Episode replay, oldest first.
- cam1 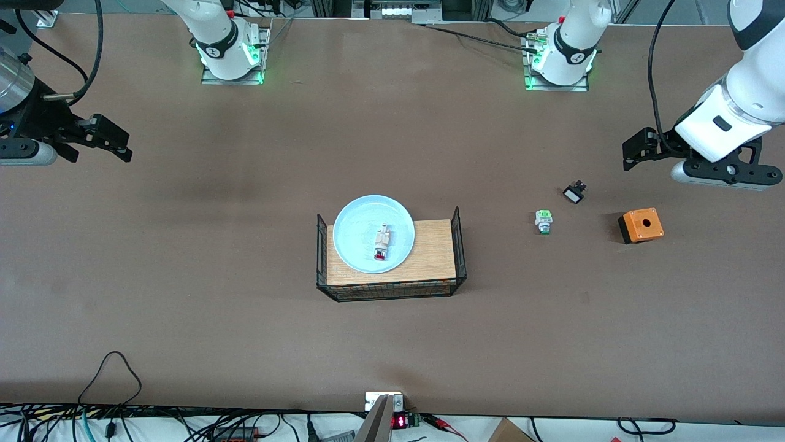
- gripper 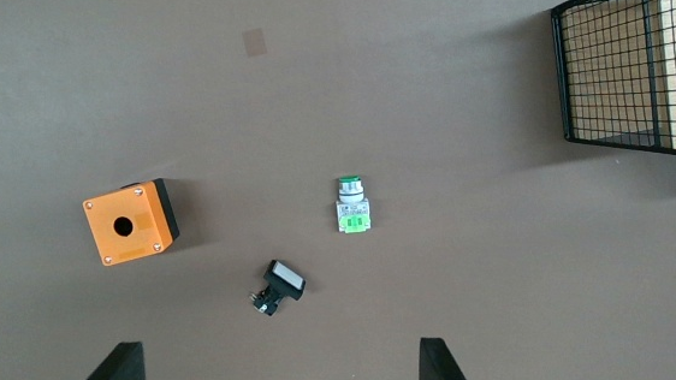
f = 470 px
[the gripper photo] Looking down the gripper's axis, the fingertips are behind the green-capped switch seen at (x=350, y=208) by 15.0in.
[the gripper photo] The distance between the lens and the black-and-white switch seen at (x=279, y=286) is 21.7in.
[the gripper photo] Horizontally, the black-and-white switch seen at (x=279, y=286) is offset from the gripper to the left.
